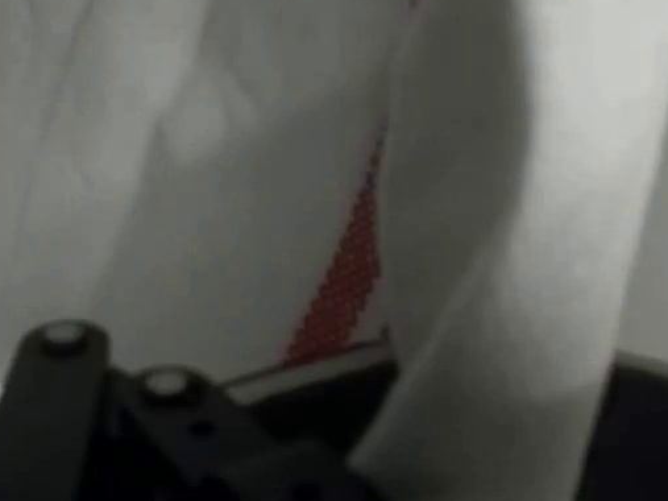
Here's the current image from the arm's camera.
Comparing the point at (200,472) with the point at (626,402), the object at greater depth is the point at (626,402).
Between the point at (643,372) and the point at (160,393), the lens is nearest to the point at (160,393).
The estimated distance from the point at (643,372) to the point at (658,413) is 0.006 m.
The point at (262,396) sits 0.132 m from the camera.
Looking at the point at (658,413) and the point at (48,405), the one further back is the point at (658,413).
